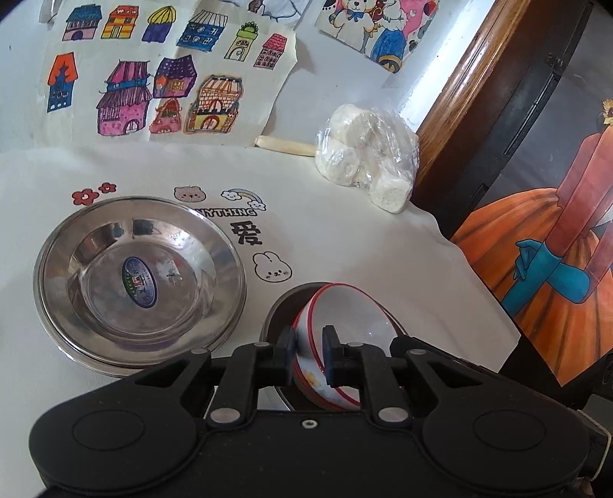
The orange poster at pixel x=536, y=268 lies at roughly 605 millimeters from the camera.
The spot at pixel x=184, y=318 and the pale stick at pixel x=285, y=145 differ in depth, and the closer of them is the spot at pixel x=184, y=318.
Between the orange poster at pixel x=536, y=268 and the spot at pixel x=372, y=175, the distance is 552 millimeters.
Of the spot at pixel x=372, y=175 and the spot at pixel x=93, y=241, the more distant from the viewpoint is the spot at pixel x=372, y=175.
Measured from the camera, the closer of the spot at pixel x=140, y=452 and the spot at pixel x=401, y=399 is the spot at pixel x=140, y=452.
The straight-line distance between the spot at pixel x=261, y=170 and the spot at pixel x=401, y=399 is 415 millimeters.
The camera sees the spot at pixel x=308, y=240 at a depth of 350 millimeters.
